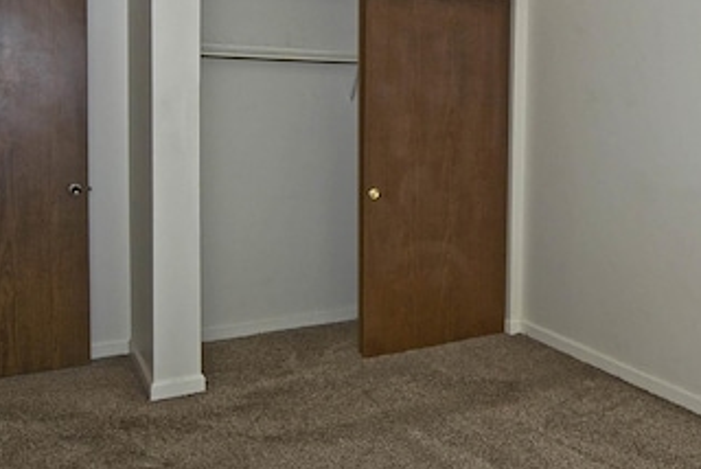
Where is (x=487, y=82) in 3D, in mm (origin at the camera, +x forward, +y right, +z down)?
(4627, 815, -904)

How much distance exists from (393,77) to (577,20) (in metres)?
1.07

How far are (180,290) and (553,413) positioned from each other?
187 centimetres

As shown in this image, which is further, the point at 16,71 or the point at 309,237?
the point at 309,237

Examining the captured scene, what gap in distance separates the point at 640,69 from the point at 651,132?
0.33 m

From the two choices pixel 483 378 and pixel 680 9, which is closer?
pixel 680 9

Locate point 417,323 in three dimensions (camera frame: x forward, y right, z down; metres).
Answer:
(4.69, 0.40, 0.51)

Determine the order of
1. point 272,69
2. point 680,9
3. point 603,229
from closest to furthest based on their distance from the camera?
point 680,9, point 603,229, point 272,69

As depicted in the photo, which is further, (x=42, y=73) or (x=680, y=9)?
(x=42, y=73)

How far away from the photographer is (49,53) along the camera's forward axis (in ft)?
14.2

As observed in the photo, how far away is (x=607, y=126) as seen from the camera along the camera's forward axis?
13.2 ft

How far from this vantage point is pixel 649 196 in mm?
3774

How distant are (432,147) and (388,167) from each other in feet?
0.96

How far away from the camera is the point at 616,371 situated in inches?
162

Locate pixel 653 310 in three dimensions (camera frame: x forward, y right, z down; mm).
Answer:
(3832, 1501, 380)

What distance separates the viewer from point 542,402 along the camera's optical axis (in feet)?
12.5

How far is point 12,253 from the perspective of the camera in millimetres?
4446

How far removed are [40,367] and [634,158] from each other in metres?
3.27

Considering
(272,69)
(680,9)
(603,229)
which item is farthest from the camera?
(272,69)

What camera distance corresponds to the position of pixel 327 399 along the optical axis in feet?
13.0

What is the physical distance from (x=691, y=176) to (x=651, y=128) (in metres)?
0.35

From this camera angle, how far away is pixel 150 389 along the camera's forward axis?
161 inches

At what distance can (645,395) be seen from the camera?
3844 mm
